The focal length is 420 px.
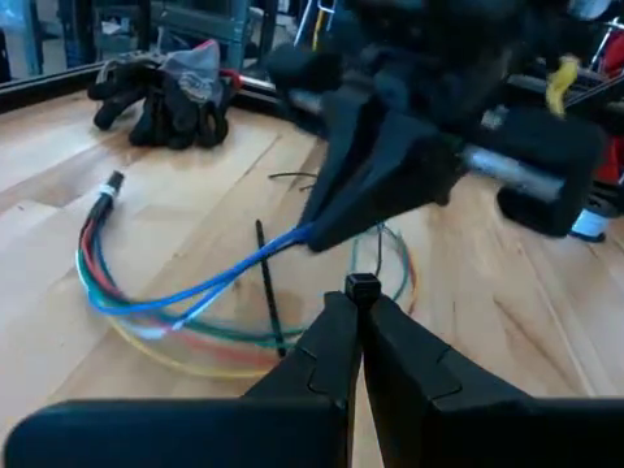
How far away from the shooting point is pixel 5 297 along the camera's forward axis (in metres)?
0.24

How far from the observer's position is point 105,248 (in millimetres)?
288

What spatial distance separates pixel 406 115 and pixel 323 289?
14.2 cm

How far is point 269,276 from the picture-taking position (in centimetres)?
30.0

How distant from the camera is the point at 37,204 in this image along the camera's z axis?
0.32 meters

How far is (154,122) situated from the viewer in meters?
0.44

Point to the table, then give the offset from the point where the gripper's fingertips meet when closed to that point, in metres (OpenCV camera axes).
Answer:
(7, 222), offset (-0.221, -0.028, 0.181)

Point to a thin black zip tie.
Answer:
(268, 281)

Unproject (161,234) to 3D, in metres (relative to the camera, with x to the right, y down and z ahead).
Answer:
(-0.112, 0.001, 0.316)

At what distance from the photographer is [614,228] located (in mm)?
531

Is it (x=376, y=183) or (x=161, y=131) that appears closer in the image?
(x=376, y=183)

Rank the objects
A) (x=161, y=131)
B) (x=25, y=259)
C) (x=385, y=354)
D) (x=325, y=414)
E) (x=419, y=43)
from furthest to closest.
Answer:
1. (x=161, y=131)
2. (x=25, y=259)
3. (x=419, y=43)
4. (x=385, y=354)
5. (x=325, y=414)

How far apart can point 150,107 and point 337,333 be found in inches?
17.32

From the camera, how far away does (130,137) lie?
0.43 m

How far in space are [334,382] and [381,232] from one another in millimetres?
336

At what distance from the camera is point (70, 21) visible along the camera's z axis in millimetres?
1471

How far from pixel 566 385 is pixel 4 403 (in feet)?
1.03

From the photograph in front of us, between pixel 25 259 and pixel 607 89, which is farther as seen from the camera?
pixel 607 89

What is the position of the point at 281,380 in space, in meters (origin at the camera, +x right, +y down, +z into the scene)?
(-0.005, 0.022, 0.062)
